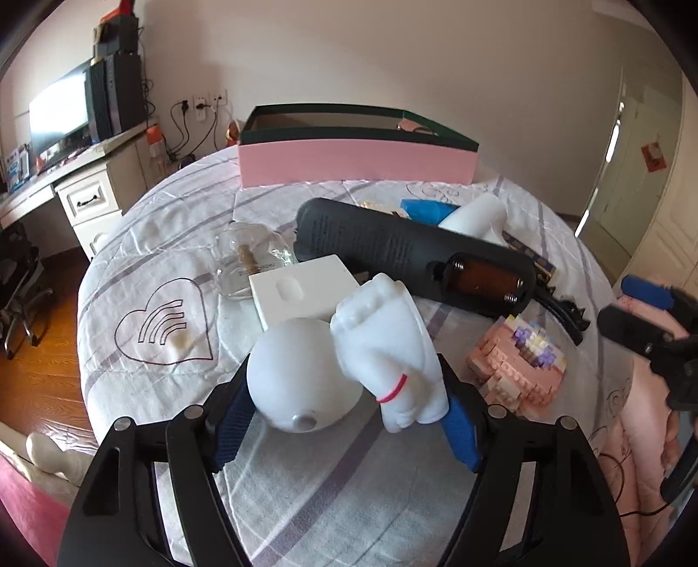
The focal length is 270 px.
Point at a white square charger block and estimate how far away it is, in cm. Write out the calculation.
Position in the image: (306, 294)
Opposite edges: (255, 305), (357, 282)
Apparent size = √((357 − 255)² + (305 − 282)²) = 105 px
Real size ≈ 4.9 cm
Distance from the camera = focal length × real size / apparent size = 270 × 4.9 / 105 = 12.6 cm
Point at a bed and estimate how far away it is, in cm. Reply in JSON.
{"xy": [306, 501], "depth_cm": 7.5}
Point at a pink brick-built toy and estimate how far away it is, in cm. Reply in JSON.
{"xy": [514, 371], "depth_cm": 9.6}
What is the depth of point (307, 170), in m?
0.257
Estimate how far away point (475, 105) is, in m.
1.217
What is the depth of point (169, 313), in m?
0.130
